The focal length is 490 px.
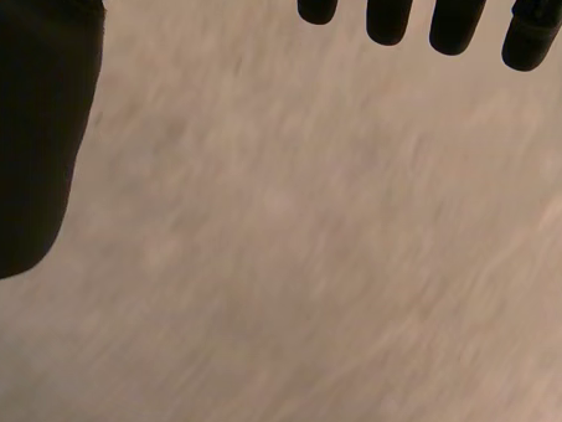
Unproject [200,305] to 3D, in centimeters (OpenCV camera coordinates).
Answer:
(-11.5, 13.6, 70.2)

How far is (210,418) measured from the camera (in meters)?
0.772

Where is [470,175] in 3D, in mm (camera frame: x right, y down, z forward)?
(289, -54, 735)

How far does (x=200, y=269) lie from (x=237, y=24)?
32.5 centimetres

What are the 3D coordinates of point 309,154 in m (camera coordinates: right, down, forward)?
(0.039, -0.076, 0.664)

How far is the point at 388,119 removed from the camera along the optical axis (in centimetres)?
67.4

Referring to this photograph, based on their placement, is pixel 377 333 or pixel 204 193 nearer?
pixel 204 193

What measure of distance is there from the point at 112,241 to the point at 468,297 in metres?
0.570

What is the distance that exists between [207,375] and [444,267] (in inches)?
16.10

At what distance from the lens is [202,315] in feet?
2.322

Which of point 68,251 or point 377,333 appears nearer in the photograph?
point 68,251

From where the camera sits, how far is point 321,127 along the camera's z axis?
25.82 inches

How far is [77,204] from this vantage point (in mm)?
617

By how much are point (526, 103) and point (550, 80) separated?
0.049 metres

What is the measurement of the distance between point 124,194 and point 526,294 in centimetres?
68.6

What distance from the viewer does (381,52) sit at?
64.1 centimetres

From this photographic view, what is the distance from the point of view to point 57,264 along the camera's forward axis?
63.6 centimetres

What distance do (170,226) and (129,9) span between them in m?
0.267

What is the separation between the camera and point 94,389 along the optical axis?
0.708m

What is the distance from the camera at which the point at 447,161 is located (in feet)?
2.351
